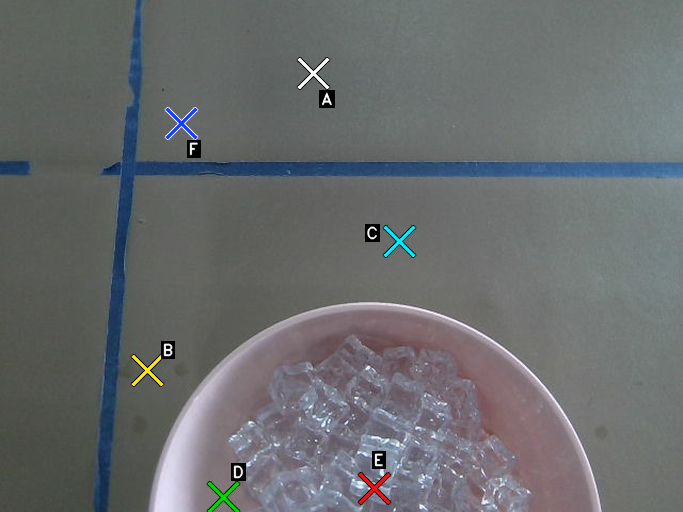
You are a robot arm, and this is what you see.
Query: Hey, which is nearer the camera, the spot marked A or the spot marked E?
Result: spot marked E
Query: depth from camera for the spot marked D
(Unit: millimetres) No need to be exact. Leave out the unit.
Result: 281
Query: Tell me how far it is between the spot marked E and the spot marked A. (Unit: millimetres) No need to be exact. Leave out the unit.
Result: 272
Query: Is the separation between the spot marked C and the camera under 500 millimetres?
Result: yes
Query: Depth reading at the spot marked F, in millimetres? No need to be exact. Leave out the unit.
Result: 352
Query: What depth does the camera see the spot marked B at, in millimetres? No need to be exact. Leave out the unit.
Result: 332
